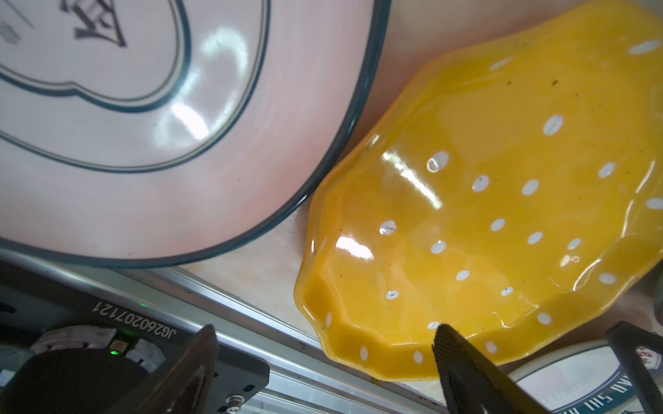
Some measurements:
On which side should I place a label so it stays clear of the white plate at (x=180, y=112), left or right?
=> Right
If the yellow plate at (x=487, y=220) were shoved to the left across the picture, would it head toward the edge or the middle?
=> The middle
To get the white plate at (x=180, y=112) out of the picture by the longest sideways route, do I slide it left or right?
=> Right
